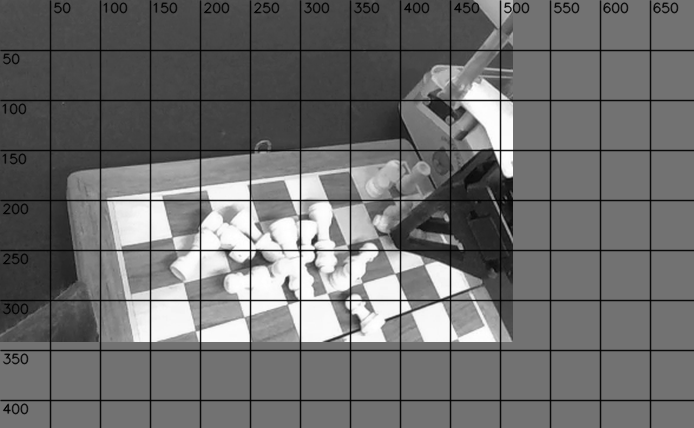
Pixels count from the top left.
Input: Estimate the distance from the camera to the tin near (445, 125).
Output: Approx. 288 millimeters
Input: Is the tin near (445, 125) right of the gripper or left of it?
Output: Right
